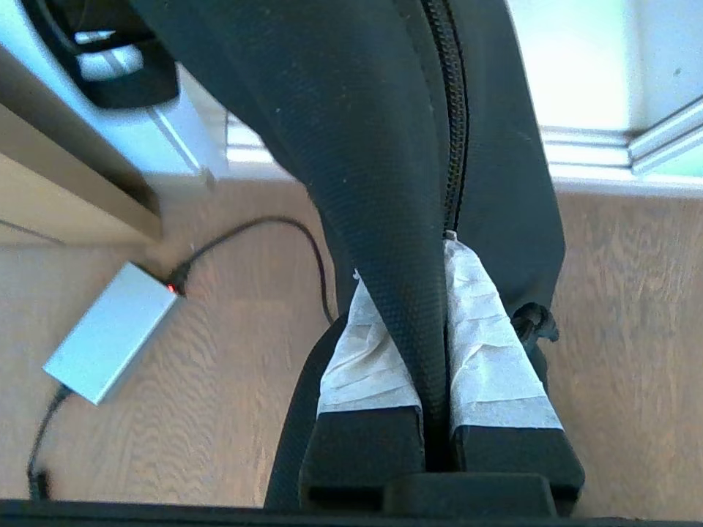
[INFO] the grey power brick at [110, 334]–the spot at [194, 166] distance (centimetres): 30.4
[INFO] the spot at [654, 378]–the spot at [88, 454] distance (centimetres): 105.5
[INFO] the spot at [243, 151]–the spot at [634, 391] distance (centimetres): 87.4
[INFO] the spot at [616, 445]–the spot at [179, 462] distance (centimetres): 81.2
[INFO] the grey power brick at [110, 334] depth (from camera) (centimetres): 78.3
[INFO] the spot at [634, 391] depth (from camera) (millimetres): 908
